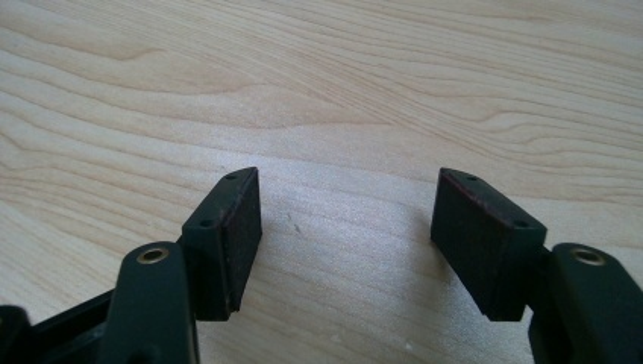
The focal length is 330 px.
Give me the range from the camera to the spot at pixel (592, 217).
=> Approx. 11.2 cm.
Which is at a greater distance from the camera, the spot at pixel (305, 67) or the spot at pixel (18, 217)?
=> The spot at pixel (305, 67).
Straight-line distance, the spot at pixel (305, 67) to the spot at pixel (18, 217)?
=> Approx. 11.9 cm.
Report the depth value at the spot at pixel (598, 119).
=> Approx. 13.2 cm.
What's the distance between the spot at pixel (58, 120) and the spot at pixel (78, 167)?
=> Approx. 2.7 cm.
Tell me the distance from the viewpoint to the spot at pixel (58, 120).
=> Approx. 13.1 cm.
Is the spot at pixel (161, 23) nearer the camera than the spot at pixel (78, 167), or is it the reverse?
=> The spot at pixel (78, 167).
